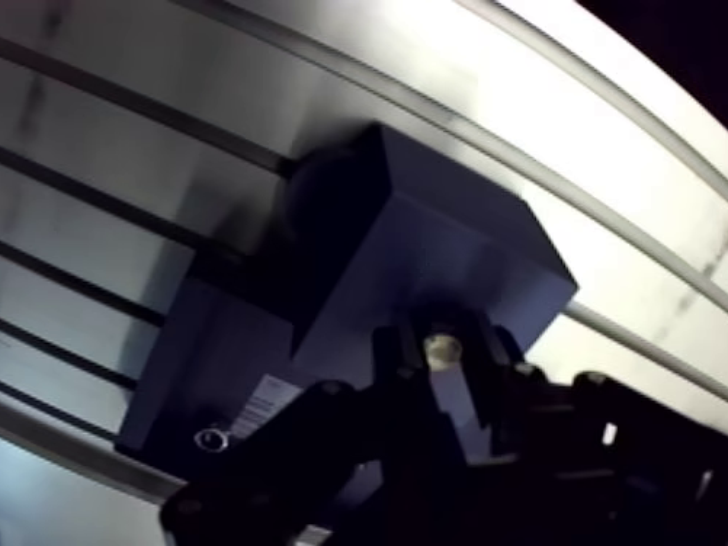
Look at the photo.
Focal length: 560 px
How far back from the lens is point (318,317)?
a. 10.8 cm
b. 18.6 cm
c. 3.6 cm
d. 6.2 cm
b
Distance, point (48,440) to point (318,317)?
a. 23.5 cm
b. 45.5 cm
a
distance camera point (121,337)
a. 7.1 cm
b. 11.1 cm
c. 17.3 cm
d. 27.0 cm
d
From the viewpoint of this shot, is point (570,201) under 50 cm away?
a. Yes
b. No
a
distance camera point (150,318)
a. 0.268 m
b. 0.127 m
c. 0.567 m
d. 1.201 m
a
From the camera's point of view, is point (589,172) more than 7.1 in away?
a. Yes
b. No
a
